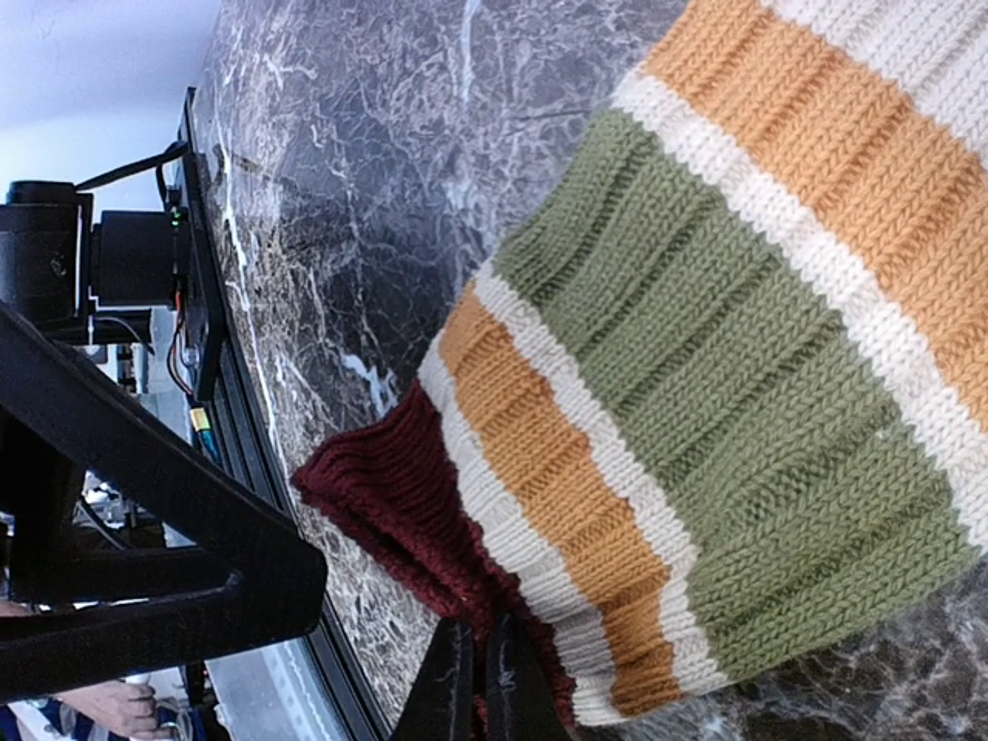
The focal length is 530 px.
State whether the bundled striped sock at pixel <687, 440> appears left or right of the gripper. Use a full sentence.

With the gripper as reference, the bundled striped sock at pixel <687, 440> sits to the right.

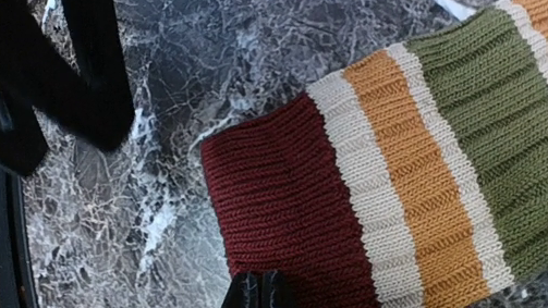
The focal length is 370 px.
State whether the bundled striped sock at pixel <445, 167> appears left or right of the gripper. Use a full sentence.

With the gripper as reference, the bundled striped sock at pixel <445, 167> sits to the right.

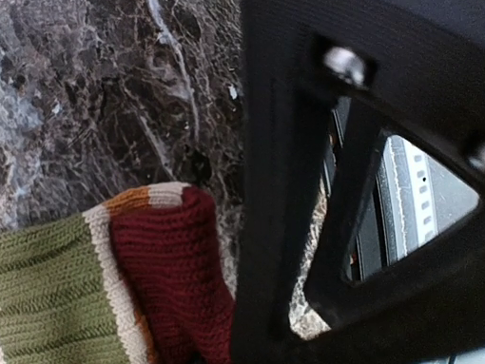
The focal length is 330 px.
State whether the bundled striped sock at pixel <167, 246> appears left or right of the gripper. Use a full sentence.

With the gripper as reference, the bundled striped sock at pixel <167, 246> sits to the left.

